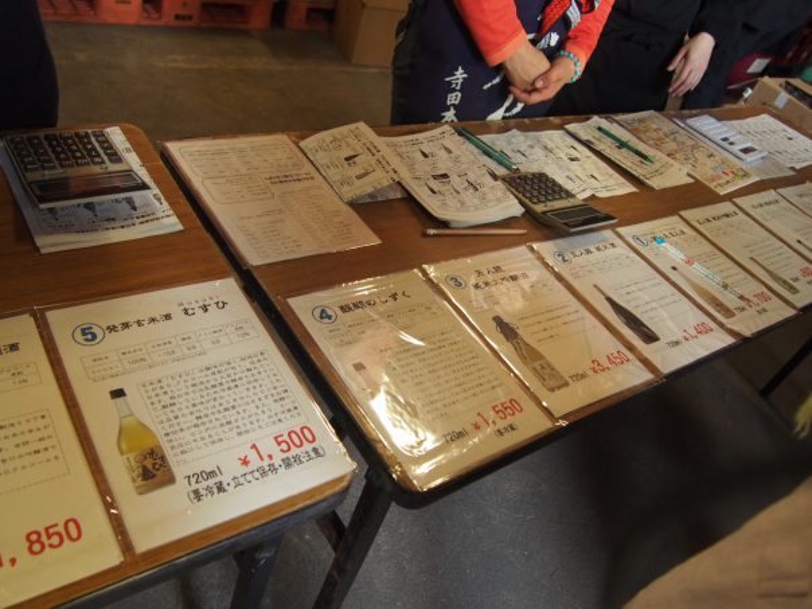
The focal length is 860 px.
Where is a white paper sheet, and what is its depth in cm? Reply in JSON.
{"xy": [268, 196], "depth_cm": 115.7}
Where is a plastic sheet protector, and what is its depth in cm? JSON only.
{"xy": [192, 408], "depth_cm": 84.2}
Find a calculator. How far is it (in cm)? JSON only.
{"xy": [554, 202], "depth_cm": 133.1}
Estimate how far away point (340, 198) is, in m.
1.205
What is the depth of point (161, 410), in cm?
83.2
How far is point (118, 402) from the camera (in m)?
0.827
